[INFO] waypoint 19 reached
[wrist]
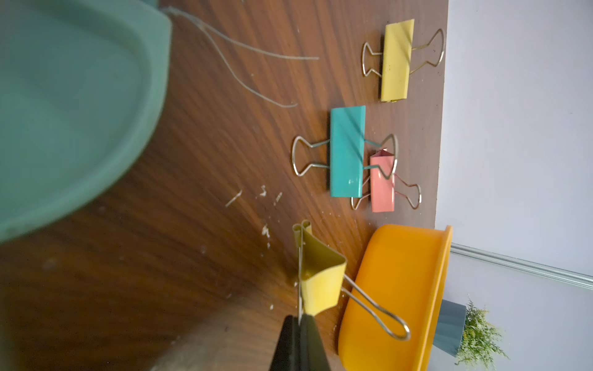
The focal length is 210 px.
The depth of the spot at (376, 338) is 17 centimeters.
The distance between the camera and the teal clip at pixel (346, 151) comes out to 13 centimeters.
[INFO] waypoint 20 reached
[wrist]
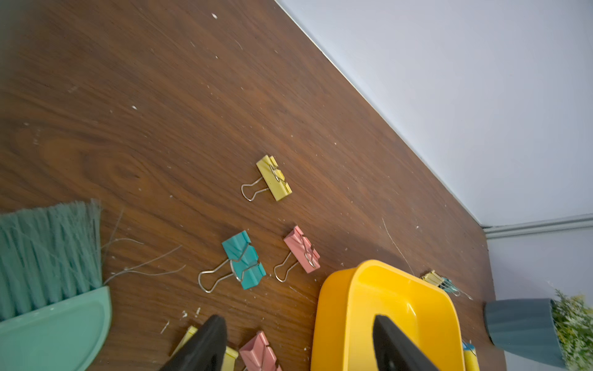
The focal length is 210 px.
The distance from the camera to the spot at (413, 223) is 46 centimeters.
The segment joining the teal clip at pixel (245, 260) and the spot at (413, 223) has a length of 40 centimeters.
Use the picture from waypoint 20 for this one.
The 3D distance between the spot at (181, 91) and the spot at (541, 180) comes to 80 centimeters.
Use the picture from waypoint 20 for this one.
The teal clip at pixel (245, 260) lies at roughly 21 centimeters from the camera.
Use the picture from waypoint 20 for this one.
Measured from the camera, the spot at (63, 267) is 15 centimeters away.
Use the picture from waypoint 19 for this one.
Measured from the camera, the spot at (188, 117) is 7 centimeters away.
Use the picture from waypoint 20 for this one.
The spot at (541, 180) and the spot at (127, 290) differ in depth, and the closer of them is the spot at (127, 290).
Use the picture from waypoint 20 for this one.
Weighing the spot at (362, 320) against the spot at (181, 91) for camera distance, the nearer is the spot at (181, 91).
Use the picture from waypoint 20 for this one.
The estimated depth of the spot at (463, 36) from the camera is 35 centimeters.
